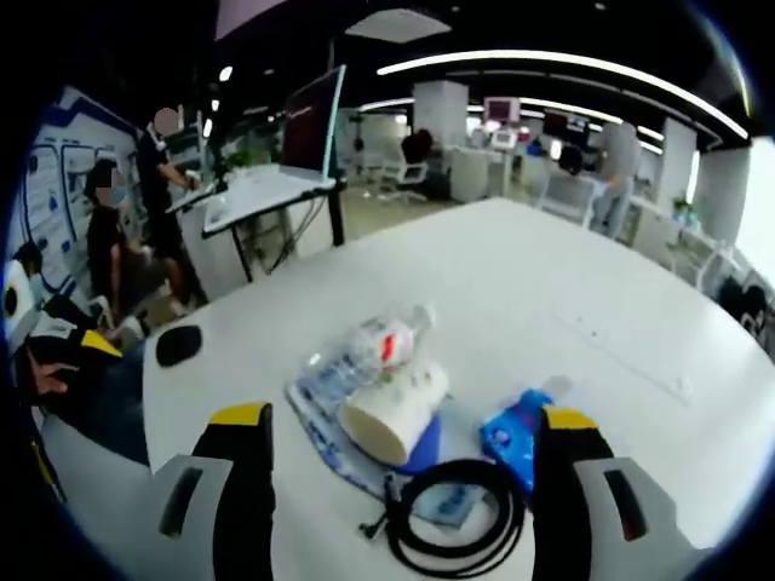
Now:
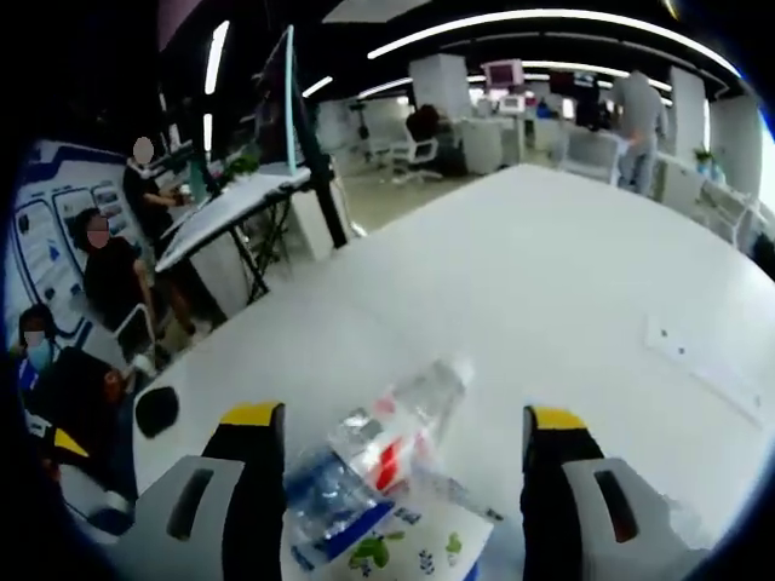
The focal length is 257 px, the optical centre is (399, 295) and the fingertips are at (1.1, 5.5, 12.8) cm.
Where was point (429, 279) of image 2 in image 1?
[413, 271]
